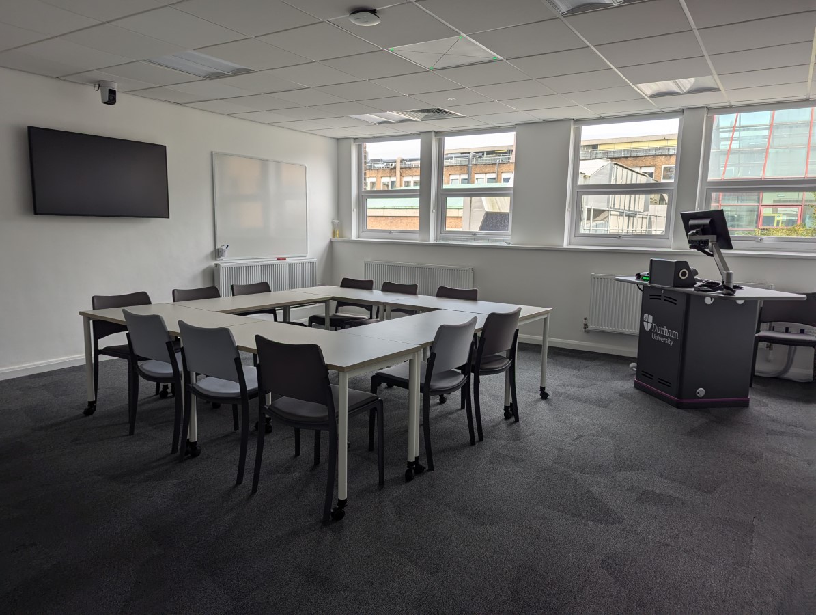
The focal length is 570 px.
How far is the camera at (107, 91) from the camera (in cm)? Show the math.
Endpoints: (106, 80), (106, 104)
Physical size ≈ 21.2 cm
Apparent size = 104 - 80 = 24 px
Distance from the camera = focal length × physical size / apparent size = 570 × 21.2 / 24 = 503.5 cm
